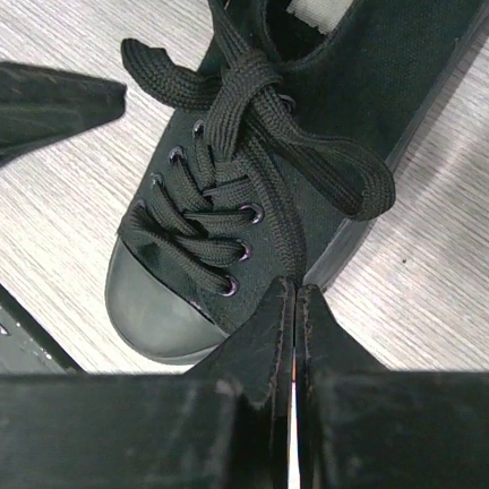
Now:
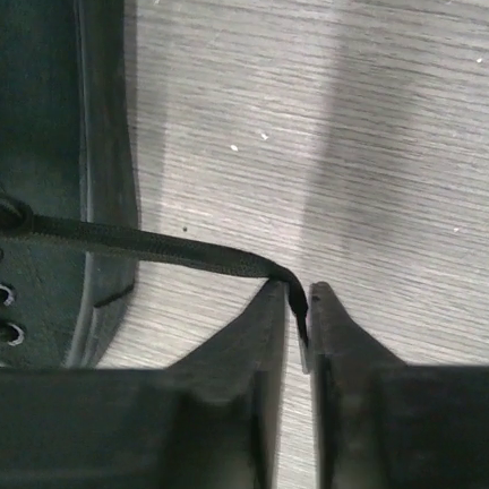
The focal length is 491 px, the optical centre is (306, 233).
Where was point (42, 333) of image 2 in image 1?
[248, 296]
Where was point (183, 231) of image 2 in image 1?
[401, 262]
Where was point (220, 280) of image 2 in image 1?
[410, 317]
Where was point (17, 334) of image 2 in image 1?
[230, 288]
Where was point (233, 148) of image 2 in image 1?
out of view
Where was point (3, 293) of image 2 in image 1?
[243, 251]
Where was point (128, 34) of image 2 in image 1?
[450, 83]
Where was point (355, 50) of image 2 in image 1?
out of view
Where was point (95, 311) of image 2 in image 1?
hidden
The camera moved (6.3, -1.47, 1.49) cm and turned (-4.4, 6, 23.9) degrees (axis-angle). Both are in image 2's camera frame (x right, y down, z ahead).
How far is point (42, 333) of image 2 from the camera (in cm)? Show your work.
Same point in image 1: (248, 296)
Lens distortion: small
Without the rotation = (248, 296) rotated by (4.4, -6, -23.9) degrees = (220, 288)
Shift in x = 220 - 42 = 178 px
Pixels from centre = 220 - 306 = -86 px
Depth = (focal length * move right - pixels from centre * move ahead) / shift = (491 * 6.3 - (-86) * 1.49) / 178 = (3093.3 - (-128.14)) / 178 = 3221.44 / 178 = 18.1 cm
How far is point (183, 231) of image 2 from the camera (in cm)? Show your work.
Same point in image 1: (401, 262)
Lens distortion: small
Without the rotation = (401, 262) rotated by (4.4, -6, -23.9) degrees = (346, 195)
Shift in x = 346 - 183 = 163 px
Pixels from centre = 346 - 306 = 40 px
Depth = (focal length * move right - pixels from centre * move ahead) / shift = (491 * 6.3 - 40 * 1.49) / 163 = (3093.3 - 59.6) / 163 = 3033.7 / 163 = 18.6 cm
